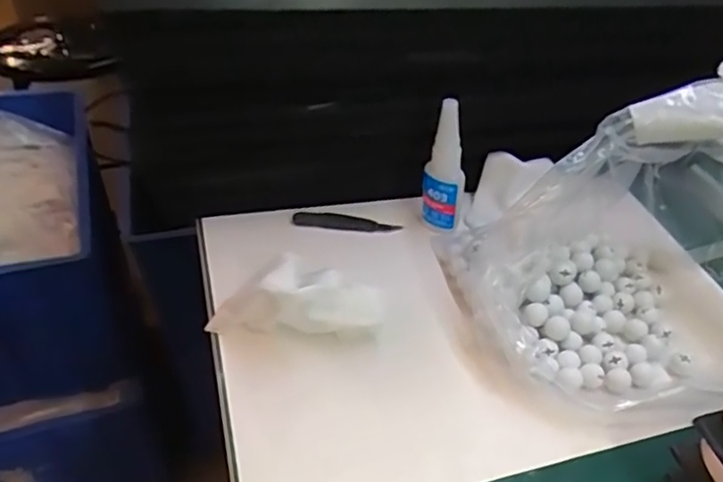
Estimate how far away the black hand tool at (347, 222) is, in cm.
51.4
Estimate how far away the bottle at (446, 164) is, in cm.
49.7
